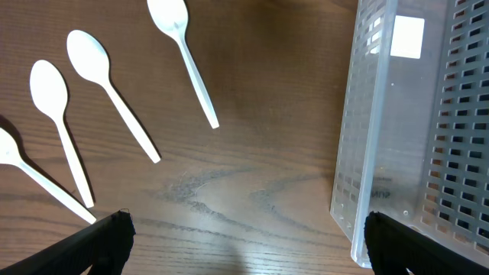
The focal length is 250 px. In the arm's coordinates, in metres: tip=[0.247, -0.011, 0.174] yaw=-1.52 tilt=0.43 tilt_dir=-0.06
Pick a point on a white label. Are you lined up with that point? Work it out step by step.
White label: pixel (408, 25)
Going straight down, the gripper lands at: (236, 163)
Gap right in the image ≈ 0.191 m
Gap up in the image ≈ 0.156 m
Image right, in the arm's axes = (cos(yaw), sin(yaw)) = (cos(-1.52), sin(-1.52)) = (0.051, -0.999)
Image up, in the arm's axes = (-sin(yaw), cos(yaw)) = (0.999, 0.051)
Move = gap right × image right + gap up × image up = 0.191 × (0.051, -0.999) + 0.156 × (0.999, 0.051) = (0.166, -0.183) m
Target = tip + move = (0.247, -0.011) + (0.166, -0.183) = (0.413, -0.194) m
Distance to move = √(0.166² + (-0.183)²) = 0.247 m
Lined up (within 0.02 m)? 0.247 ≥ 0.02, so no
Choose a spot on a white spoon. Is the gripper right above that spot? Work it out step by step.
White spoon: pixel (48, 87)
Going straight down, the gripper lands at: (236, 163)
Gap right in the image ≈ -0.206 m
Gap up in the image ≈ 0.083 m
Image right, in the arm's axes = (cos(yaw), sin(yaw)) = (cos(-1.52), sin(-1.52)) = (0.051, -0.999)
Image up, in the arm's axes = (-sin(yaw), cos(yaw)) = (0.999, 0.051)
Move = gap right × image right + gap up × image up = -0.206 × (0.051, -0.999) + 0.083 × (0.999, 0.051) = (0.072, 0.210) m
Target = tip + move = (0.247, -0.011) + (0.072, 0.210) = (0.319, 0.199) m
Distance to move = √(0.072² + 0.210²) = 0.222 m
Lined up (within 0.02 m)? 0.222 ≥ 0.02, so no
